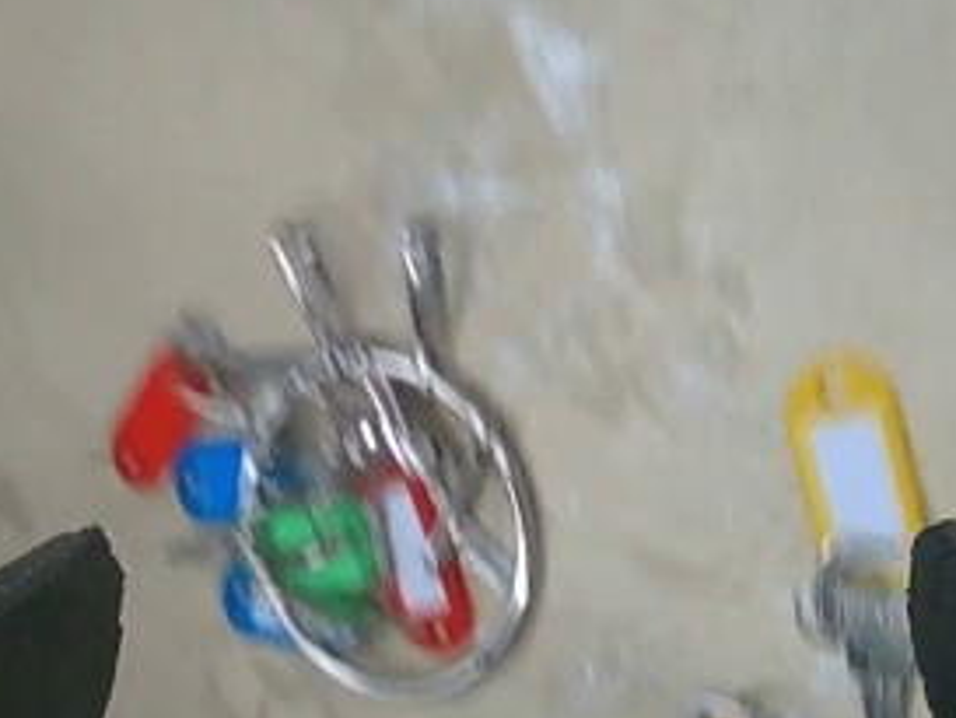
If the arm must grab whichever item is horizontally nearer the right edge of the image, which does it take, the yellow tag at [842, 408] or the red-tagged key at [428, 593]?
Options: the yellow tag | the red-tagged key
the yellow tag
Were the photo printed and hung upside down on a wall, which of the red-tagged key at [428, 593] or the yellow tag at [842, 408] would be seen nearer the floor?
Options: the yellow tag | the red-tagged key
the yellow tag
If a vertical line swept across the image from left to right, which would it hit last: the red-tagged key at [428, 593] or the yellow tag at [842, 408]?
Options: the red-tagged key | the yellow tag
the yellow tag
